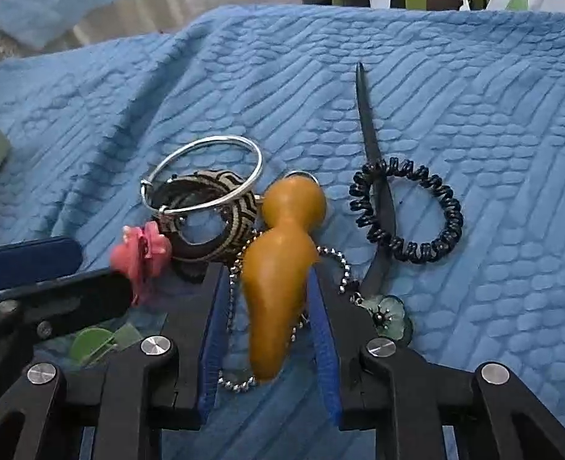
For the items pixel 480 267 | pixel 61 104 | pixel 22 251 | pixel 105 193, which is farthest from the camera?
pixel 61 104

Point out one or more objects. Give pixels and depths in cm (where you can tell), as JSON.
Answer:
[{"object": "black hair stick", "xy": [370, 135], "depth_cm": 18.9}, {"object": "black coil band", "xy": [407, 212]}, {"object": "orange gourd pendant", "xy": [278, 259], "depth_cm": 13.2}, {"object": "patterned bracelet", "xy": [210, 212]}]

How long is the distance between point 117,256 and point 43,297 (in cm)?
4.5

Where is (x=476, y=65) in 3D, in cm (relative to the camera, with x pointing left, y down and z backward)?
(-12.9, -10.3, -20.8)

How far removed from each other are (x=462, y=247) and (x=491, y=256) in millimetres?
15

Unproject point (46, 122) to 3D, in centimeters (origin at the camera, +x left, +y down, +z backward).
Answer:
(18.4, -7.8, -24.5)

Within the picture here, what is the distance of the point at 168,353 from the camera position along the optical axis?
0.078 m

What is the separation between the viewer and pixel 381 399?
0.239ft

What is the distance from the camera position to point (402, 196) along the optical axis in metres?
0.174

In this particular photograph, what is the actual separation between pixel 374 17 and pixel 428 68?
0.218ft

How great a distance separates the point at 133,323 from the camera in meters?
0.158

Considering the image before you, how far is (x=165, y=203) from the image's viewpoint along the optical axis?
0.171m

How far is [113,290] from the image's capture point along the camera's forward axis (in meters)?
0.124

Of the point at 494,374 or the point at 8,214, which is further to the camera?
the point at 8,214

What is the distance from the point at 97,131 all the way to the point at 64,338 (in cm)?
14.0

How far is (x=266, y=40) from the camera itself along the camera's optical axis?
0.239m

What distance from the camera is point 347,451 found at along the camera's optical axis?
0.127 meters

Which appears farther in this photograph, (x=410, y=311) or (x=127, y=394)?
(x=410, y=311)
